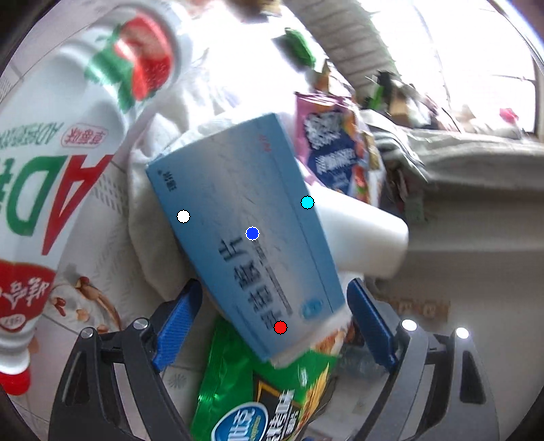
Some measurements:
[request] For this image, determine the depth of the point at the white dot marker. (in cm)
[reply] 8.8
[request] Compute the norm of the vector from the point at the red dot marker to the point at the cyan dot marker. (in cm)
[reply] 7.4
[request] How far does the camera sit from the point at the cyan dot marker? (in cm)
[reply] 11.1
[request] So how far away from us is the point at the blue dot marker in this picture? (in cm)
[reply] 10.1
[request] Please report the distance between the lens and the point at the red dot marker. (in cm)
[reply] 11.3
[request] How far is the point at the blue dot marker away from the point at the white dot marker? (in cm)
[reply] 3.4
